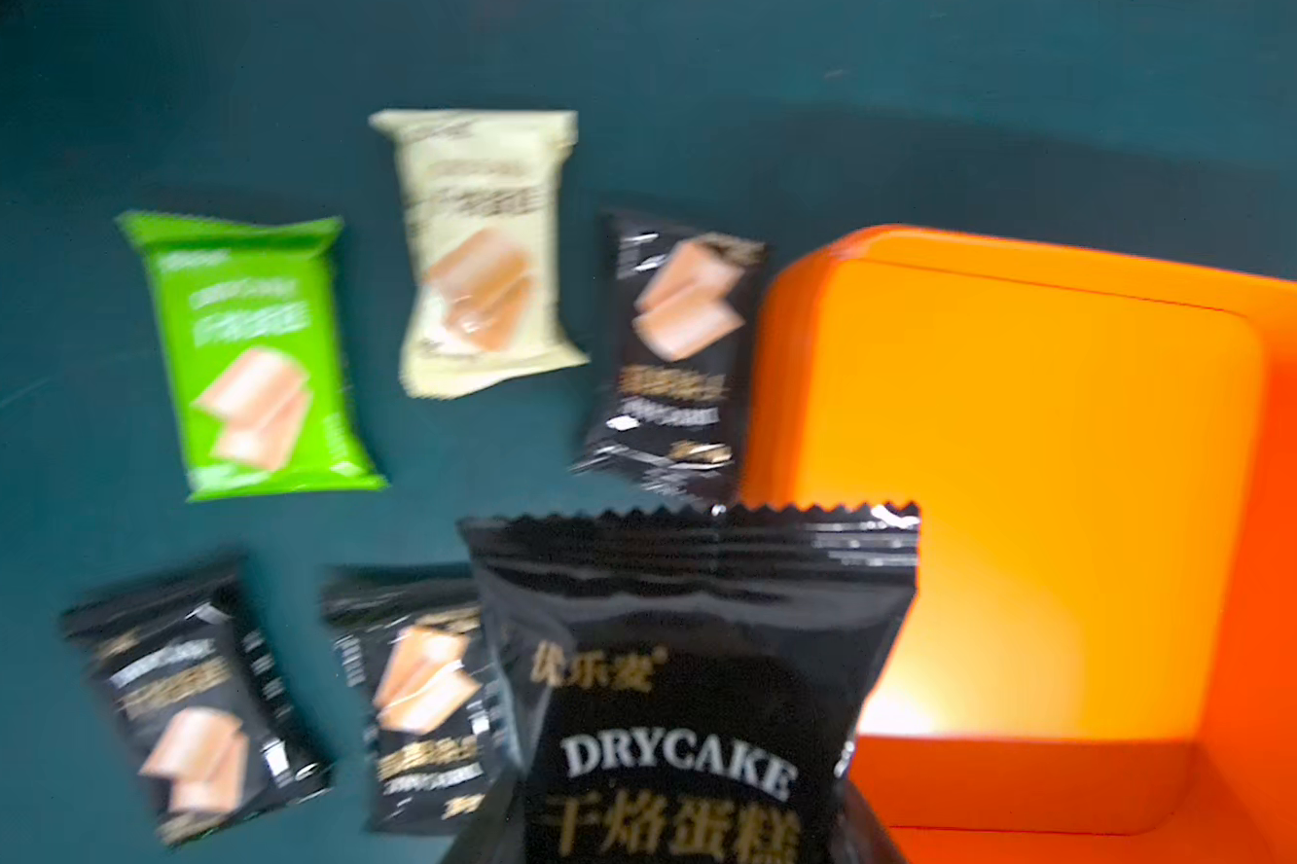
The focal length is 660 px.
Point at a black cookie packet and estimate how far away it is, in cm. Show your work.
Location: (184, 669)
Endpoints: (144, 583), (249, 818)
Size in pixels = √((249 − 144)² + (818 − 583)²) = 257 px
True size ≈ 7.5 cm
Distance = focal length × true size ÷ size in pixels = 660 × 7.5 ÷ 257 = 19.3 cm
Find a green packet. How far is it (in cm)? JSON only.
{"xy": [235, 280], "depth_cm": 18.5}
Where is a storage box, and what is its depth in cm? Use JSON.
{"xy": [1170, 447], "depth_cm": 22.1}
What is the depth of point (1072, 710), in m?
0.230
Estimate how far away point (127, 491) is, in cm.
20.2
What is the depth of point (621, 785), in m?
0.073
